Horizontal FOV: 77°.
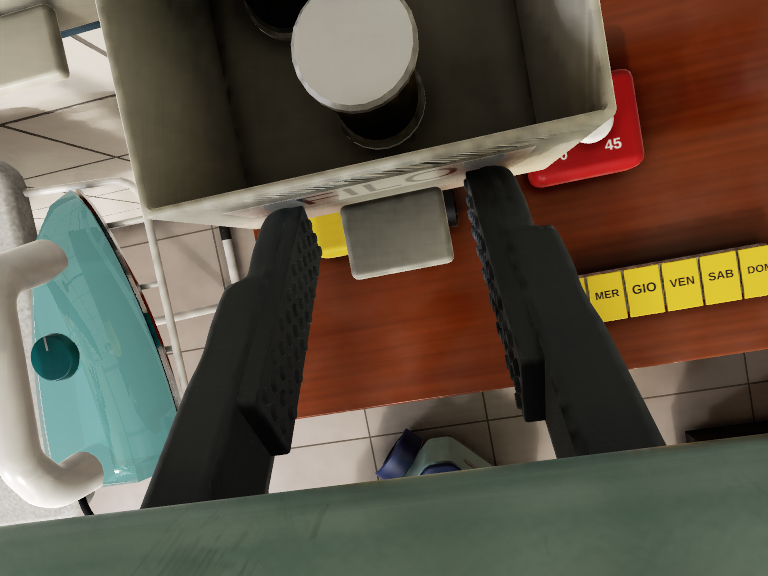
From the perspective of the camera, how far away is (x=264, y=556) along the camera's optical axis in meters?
0.04

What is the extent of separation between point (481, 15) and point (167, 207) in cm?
10.7

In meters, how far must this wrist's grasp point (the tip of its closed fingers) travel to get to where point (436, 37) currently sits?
0.05

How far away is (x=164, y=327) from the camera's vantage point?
1.41 metres

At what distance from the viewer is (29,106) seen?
1.709 feet

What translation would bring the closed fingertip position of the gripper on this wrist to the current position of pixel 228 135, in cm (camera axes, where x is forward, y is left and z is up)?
(1.6, 4.9, 2.0)

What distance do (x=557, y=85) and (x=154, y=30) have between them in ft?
0.32

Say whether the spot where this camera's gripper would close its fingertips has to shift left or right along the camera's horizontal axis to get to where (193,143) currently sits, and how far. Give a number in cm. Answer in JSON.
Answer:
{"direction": "left", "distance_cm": 5.1}

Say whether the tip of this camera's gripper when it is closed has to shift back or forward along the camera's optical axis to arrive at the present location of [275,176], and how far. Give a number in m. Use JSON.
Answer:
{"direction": "forward", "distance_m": 0.022}

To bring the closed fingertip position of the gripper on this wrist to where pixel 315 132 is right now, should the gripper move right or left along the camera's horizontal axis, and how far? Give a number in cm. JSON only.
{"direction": "left", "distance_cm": 2.3}

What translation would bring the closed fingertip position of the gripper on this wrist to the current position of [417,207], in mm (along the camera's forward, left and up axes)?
(3, -8, -4)

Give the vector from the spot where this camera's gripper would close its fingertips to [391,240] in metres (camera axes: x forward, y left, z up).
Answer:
(0.005, -0.001, -0.013)

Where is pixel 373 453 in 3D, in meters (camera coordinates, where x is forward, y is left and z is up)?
(1.367, 0.030, -0.470)

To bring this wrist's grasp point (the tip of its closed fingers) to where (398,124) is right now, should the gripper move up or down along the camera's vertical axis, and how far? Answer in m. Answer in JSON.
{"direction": "up", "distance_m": 0.019}

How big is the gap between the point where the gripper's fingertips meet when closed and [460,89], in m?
0.04

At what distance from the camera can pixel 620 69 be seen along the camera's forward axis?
38.5cm

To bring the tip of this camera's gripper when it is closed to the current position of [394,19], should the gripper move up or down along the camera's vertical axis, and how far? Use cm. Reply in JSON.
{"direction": "up", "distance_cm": 3.0}

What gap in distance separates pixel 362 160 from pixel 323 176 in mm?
59

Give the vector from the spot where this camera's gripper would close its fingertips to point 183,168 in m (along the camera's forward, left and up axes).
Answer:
(-0.014, 0.050, 0.002)

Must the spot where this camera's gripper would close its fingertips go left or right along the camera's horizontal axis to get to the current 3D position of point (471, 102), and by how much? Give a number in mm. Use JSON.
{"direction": "right", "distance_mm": 25}
